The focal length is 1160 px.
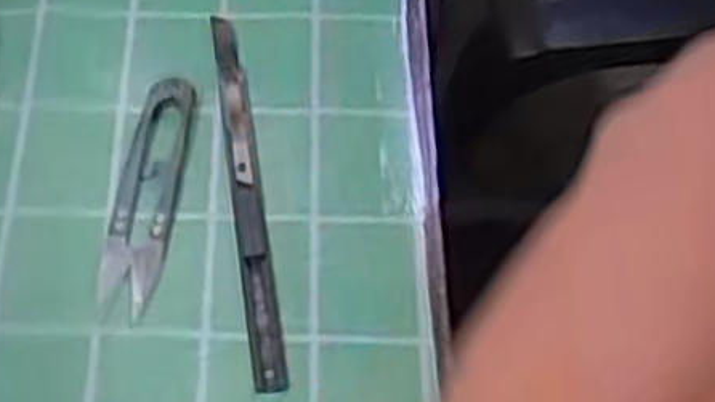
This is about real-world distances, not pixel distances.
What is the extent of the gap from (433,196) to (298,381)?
9.0 cm

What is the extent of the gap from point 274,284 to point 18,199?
4.07 inches

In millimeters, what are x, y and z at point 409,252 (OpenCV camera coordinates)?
(19, 19, 434)

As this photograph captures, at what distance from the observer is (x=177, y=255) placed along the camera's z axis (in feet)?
1.398

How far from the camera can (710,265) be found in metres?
0.315

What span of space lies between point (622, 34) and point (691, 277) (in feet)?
0.797

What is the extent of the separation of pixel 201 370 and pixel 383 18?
17.3cm

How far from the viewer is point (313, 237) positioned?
43.3 cm

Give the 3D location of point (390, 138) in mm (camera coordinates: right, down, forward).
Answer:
(13, -24, 457)

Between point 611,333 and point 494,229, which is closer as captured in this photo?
point 611,333

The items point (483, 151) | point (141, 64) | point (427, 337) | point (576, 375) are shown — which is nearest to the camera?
point (576, 375)

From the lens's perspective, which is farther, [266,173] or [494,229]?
[494,229]

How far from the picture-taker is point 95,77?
18.31 inches

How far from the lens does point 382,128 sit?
45.9cm

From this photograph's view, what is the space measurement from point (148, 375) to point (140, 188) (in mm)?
76

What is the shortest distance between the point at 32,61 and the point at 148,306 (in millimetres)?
120

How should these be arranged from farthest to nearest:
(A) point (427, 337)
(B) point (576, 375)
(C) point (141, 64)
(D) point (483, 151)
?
(D) point (483, 151), (C) point (141, 64), (A) point (427, 337), (B) point (576, 375)

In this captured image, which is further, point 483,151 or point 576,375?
point 483,151

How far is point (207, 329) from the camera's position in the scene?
0.412m

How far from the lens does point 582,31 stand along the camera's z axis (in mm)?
535

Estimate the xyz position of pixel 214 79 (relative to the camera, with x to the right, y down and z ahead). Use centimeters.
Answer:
(-5.7, -4.9, 46.3)

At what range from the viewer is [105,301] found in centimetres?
41.5

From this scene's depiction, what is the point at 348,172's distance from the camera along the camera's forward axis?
44.9 centimetres
